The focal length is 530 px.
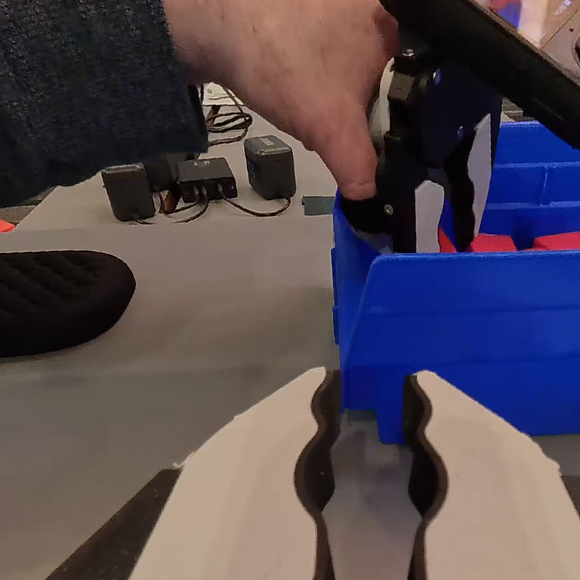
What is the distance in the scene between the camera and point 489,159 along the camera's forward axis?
1.103 feet

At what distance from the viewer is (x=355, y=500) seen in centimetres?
22.3

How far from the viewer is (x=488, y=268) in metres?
0.196

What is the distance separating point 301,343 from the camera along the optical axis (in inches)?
13.64

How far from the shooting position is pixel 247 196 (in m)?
0.780

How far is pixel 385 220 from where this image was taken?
12.46 inches

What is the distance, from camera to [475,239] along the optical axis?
370 millimetres

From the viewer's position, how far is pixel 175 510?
0.270 ft
